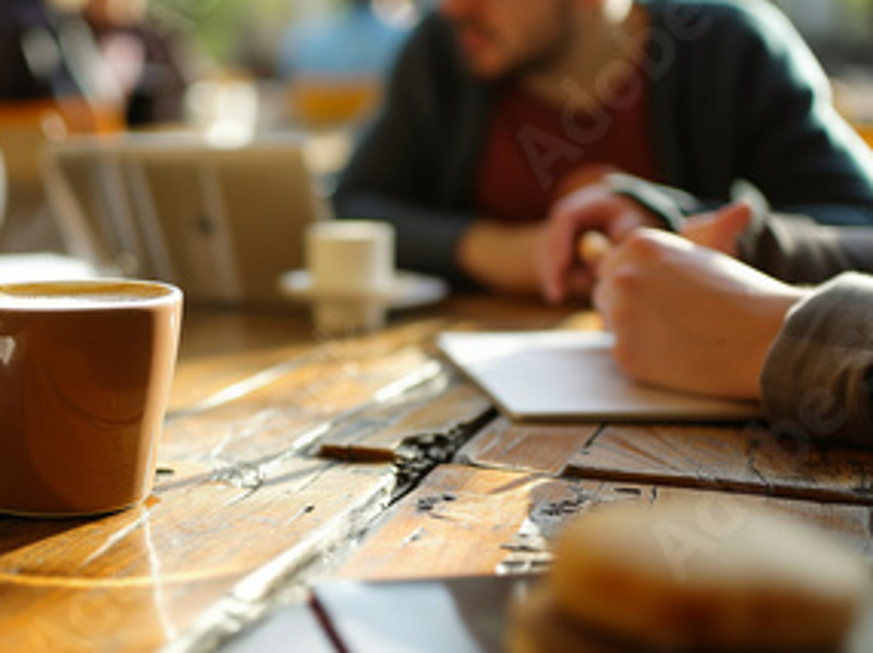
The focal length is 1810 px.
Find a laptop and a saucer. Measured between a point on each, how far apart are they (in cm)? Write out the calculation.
Laptop: at (187, 212), depth: about 136.4 cm
Saucer: at (392, 297), depth: about 127.3 cm
Offset in the image plane: about 16.0 cm
Depth offset = 136.4 - 127.3 = 9.1 cm
Straight-line distance = sqrt(offset in the image plane^2 + depth offset^2) = sqrt(16.0^2 + 9.1^2) = 18.4 cm
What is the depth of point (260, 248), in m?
1.375
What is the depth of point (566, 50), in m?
1.744
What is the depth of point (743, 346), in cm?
99.2
